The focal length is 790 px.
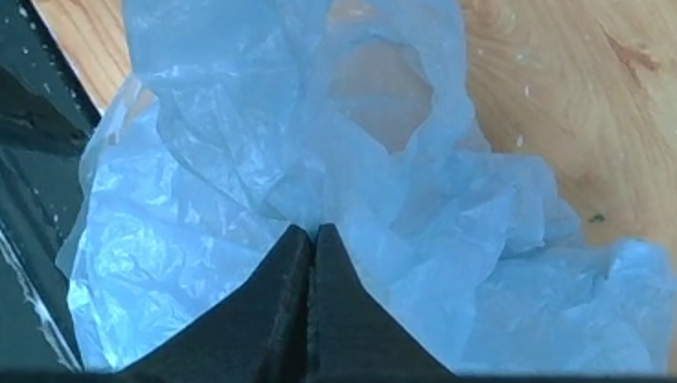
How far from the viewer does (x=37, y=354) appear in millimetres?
357

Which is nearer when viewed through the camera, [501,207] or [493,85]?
[501,207]

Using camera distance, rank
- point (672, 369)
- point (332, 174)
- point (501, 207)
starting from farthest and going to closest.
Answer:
point (672, 369)
point (501, 207)
point (332, 174)

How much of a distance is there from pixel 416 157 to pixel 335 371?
4.38 inches

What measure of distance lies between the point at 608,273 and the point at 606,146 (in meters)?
0.097

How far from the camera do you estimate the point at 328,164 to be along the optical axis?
5.74 inches

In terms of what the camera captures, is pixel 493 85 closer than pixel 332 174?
No

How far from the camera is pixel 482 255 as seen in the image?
0.211 metres

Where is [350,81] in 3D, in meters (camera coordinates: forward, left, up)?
(0.159, -0.002, 0.022)

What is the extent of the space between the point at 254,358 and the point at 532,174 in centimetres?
17.0

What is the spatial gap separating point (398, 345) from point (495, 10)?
0.848 ft

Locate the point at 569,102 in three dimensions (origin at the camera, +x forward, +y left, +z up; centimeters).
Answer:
(32.1, -9.4, 3.7)

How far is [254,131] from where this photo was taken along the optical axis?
0.130 m

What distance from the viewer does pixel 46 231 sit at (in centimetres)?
35.7

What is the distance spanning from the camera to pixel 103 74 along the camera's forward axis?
0.349m

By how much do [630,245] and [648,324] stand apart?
24 mm

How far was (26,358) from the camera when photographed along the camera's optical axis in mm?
358

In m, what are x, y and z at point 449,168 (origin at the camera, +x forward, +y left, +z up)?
(0.208, -0.029, 0.006)

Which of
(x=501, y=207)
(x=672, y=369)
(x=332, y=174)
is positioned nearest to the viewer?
(x=332, y=174)

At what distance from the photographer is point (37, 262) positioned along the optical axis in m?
0.357

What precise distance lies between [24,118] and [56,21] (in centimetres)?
23.8

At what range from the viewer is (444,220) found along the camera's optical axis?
0.669 ft
